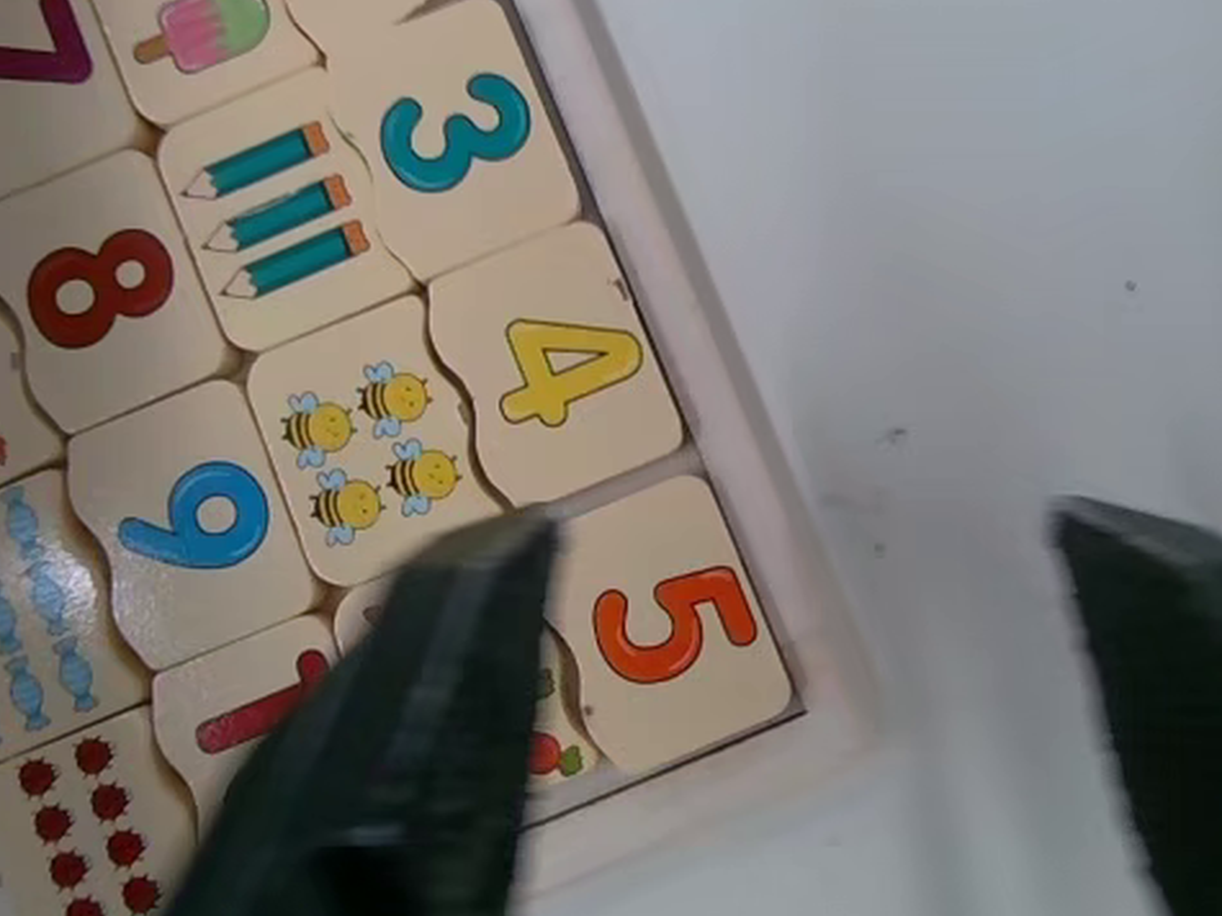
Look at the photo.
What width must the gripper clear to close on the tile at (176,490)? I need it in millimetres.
about 27 mm

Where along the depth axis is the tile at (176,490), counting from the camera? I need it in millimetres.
about 146 mm

